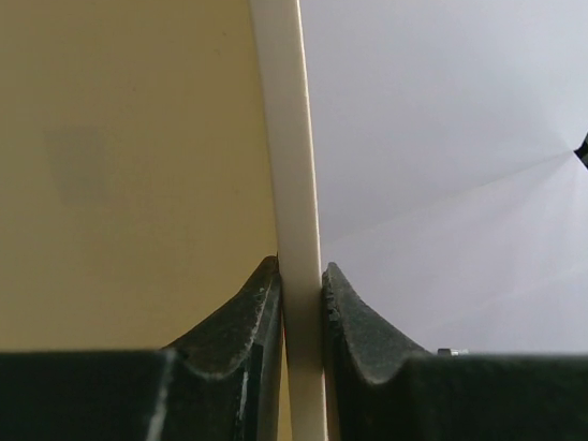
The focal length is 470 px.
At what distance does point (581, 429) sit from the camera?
0.099 feet

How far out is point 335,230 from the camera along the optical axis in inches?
41.00

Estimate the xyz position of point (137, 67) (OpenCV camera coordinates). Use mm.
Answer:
(-62, -61, 185)

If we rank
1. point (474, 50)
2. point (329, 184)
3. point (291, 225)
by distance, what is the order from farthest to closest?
point (329, 184) → point (474, 50) → point (291, 225)

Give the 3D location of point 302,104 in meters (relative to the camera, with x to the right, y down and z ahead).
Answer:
(0.002, -0.030, 0.119)

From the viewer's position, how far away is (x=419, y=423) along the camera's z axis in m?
0.03

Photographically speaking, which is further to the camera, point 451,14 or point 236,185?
point 451,14

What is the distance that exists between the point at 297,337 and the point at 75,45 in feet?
0.49

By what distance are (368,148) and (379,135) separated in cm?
3.4

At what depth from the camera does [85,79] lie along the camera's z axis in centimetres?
19.1

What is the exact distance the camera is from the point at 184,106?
18.6cm

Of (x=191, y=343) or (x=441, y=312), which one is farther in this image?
(x=441, y=312)

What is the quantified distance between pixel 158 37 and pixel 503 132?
856 mm

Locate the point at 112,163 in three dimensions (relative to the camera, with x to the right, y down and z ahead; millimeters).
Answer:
(-77, -24, 200)

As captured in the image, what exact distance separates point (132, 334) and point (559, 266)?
3.161ft

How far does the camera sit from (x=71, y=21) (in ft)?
0.60

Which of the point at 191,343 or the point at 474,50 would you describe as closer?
the point at 191,343

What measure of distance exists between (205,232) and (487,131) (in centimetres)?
81.0

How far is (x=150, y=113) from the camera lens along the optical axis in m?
0.19

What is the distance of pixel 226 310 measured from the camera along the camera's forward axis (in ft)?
0.33

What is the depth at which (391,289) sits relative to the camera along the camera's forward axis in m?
1.01

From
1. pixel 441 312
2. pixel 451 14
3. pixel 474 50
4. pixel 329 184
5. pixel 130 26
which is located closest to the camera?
pixel 130 26

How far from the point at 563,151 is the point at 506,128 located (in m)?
0.25
